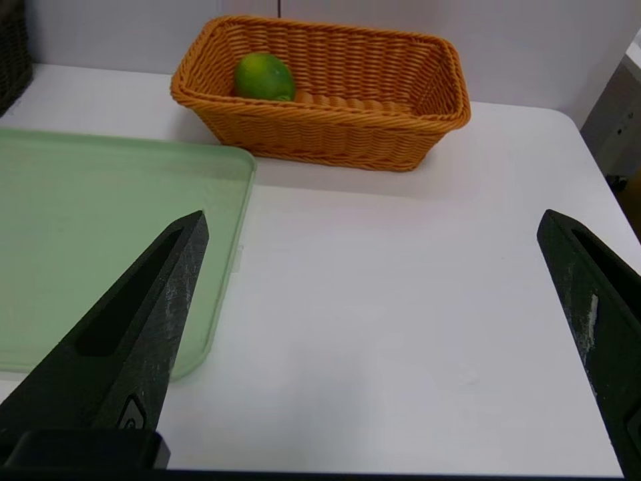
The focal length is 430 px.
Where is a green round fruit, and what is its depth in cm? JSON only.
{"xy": [264, 76], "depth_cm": 47.1}
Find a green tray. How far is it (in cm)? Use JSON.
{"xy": [4, 234], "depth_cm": 39.2}
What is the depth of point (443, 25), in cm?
53.1
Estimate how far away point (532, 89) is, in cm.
58.4
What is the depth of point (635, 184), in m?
1.71
